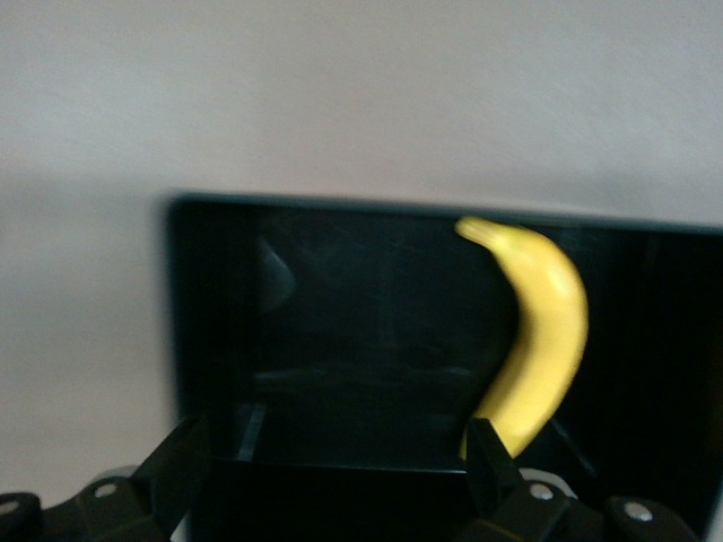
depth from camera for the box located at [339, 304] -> Around 0.323m
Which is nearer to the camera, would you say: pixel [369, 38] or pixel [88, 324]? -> Pixel [369, 38]
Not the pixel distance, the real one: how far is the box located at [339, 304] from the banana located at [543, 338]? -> Around 0.144m
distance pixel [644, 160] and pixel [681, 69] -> Around 0.059m
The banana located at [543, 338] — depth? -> Around 0.293m
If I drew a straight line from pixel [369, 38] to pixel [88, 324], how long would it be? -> Around 0.287m
